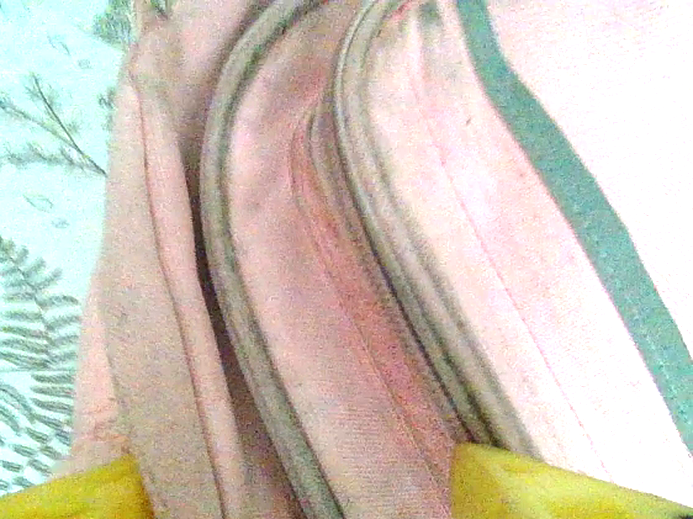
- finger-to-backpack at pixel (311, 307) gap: 34 millimetres
